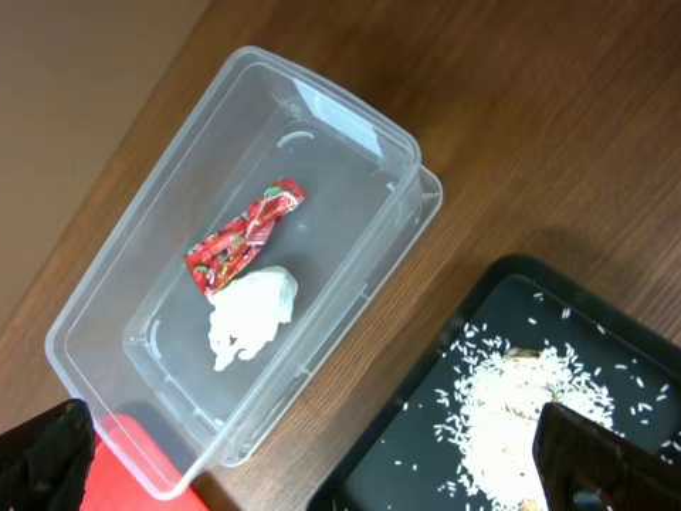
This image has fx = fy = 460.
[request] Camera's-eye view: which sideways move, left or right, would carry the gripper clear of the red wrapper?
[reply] Right
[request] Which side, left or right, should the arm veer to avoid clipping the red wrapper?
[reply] Right
